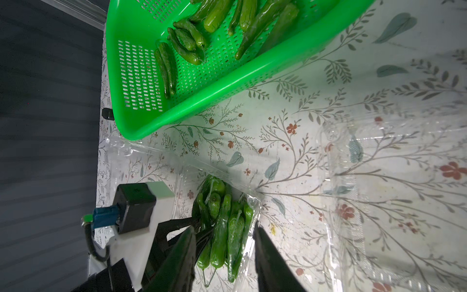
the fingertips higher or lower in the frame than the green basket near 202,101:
lower
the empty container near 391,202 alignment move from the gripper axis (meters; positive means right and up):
(0.165, -0.035)
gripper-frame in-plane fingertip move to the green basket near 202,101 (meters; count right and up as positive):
(-0.027, 0.047)
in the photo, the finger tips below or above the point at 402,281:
above
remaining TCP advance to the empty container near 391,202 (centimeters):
6.1
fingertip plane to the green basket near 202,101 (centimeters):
11.3
